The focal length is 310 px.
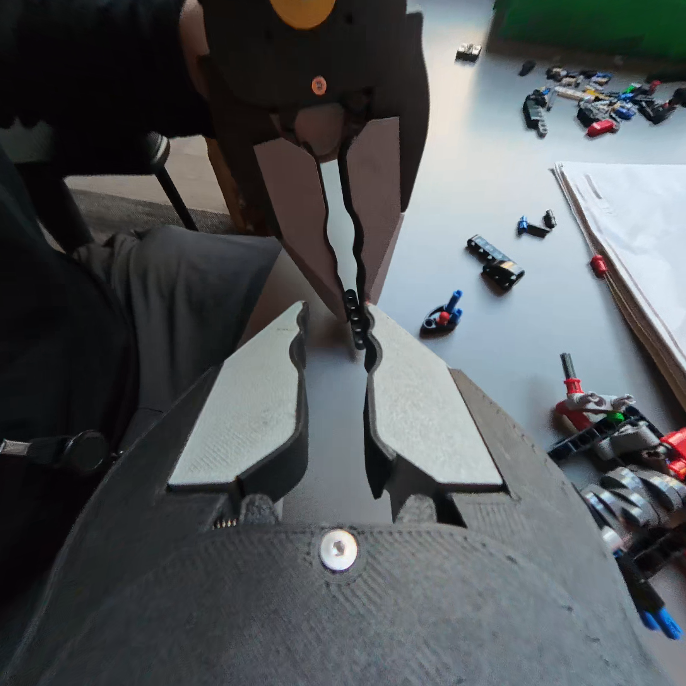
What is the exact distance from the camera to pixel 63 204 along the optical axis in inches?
14.90

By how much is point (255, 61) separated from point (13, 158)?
334mm

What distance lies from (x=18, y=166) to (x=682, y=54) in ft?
2.361

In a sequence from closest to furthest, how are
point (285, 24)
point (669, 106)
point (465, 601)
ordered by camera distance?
point (465, 601) < point (285, 24) < point (669, 106)

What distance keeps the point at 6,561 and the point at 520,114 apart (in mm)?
547

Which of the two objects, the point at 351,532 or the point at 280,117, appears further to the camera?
the point at 280,117

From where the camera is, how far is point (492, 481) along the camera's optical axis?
6.6 centimetres

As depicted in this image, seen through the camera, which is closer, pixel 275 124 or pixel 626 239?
pixel 275 124

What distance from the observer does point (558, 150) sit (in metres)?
0.287

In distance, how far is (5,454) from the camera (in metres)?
0.178

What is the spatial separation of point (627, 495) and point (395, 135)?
0.581 feet

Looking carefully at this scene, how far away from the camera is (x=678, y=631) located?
0.341ft

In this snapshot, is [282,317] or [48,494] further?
[48,494]

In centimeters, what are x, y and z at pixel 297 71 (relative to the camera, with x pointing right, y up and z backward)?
(-1.8, 10.5, -11.7)

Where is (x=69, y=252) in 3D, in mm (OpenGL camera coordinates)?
(-390, 129, -431)

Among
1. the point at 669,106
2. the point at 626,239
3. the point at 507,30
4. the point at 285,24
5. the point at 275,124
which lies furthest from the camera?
the point at 507,30

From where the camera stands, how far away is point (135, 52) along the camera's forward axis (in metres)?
0.196

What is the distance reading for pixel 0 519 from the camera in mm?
181

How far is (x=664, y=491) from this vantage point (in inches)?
5.00

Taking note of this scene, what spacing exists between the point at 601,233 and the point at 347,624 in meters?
0.292

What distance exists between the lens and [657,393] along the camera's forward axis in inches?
7.10

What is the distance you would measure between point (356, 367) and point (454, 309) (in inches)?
2.78

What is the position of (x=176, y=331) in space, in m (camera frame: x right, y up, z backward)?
(-0.178, 0.014, -0.327)
